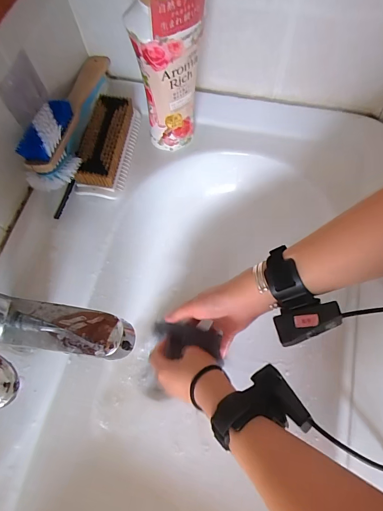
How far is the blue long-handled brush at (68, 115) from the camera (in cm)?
44.7
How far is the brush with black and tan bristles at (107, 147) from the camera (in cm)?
47.7
